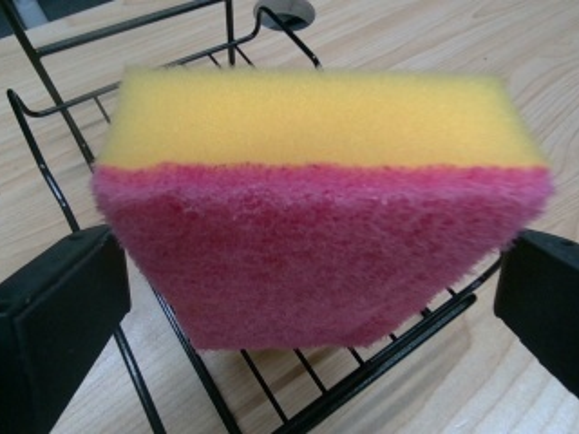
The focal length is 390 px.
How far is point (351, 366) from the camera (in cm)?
18.2
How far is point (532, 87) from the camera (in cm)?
28.3
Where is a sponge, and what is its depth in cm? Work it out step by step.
Position in the image: (310, 194)
Endpoints: (100, 207), (537, 213)
Size in pixels = √((537 − 100)² + (213 − 207)²) = 437 px
Actual size ≈ 6.2 cm
Depth = focal length × actual size ÷ size in pixels = 390 × 6.2 ÷ 437 = 5.5 cm
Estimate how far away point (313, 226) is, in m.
0.06
